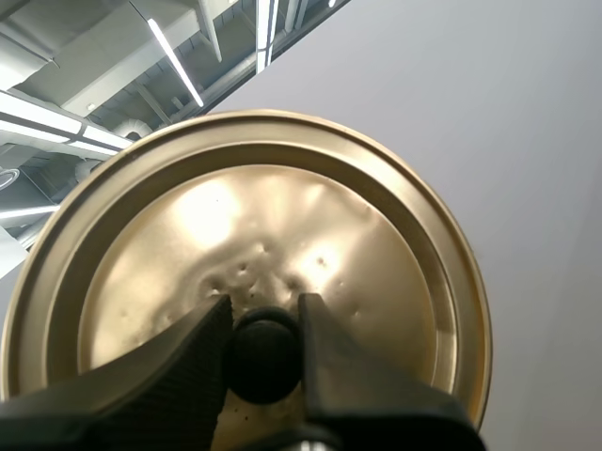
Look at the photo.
At what distance from the camera does the golden lid at column 254, row 226 appear?
a) 152 mm
b) 320 mm
Answer: a
what's the real distance the spot at column 587, row 269 to the golden lid at column 254, row 226
a) 314 mm
b) 546 mm
Answer: b
For my depth test, please say which of the spot at column 83, row 82 and the spot at column 575, row 165 is the farther object.
a) the spot at column 83, row 82
b) the spot at column 575, row 165
Answer: a
